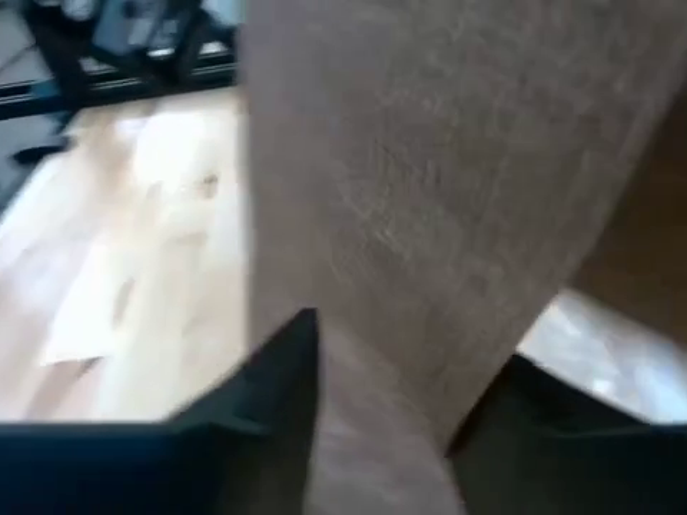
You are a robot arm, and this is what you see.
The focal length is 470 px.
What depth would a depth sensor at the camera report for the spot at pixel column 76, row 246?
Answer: 34 cm
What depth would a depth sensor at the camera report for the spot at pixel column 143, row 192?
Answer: 39 cm
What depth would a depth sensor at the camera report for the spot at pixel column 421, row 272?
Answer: 9 cm
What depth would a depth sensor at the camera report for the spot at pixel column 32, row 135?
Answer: 51 cm
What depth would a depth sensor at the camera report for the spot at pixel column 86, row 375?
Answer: 25 cm
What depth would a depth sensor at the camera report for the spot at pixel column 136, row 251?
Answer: 33 cm
